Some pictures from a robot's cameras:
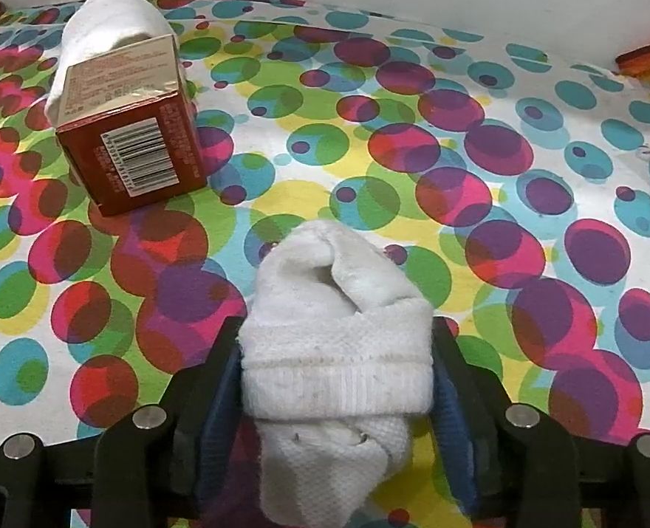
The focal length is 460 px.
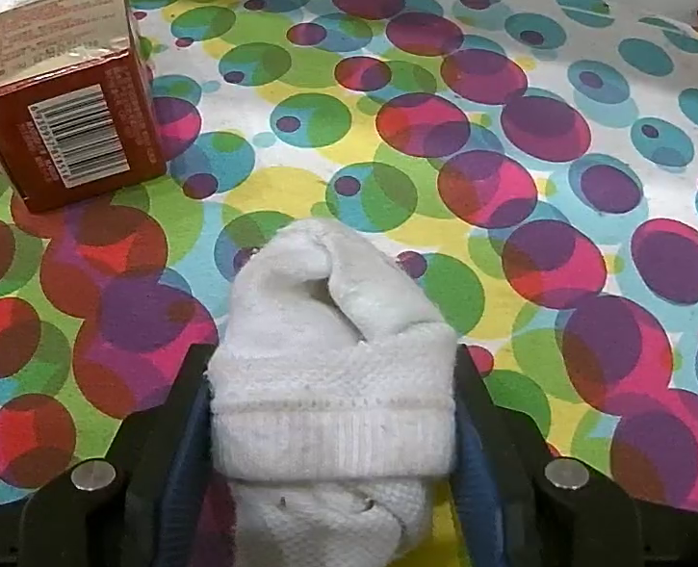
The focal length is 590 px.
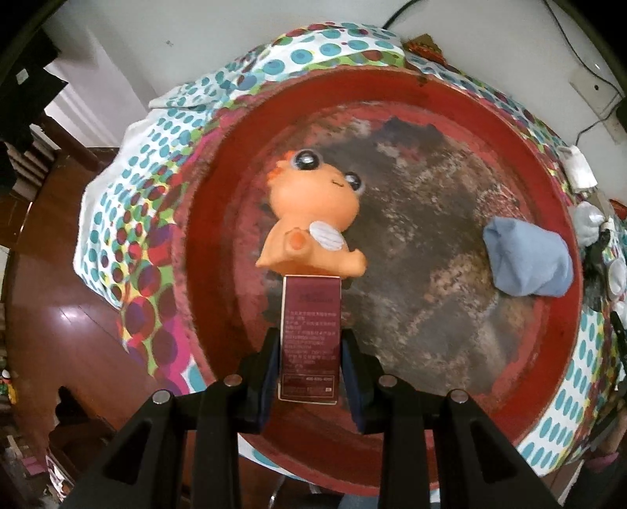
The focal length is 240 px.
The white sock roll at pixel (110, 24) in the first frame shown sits 15.2 centimeters from the camera.
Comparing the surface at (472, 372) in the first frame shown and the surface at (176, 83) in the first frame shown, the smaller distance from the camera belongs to the surface at (472, 372) in the first frame shown.
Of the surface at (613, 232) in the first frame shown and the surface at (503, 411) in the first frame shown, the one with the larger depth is the surface at (613, 232) in the first frame shown.
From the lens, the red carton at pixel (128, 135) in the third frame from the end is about 13.0 centimeters away.
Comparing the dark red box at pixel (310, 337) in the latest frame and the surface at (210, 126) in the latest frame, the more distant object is the surface at (210, 126) in the latest frame.
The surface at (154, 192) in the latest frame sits 27.2 centimeters from the camera.
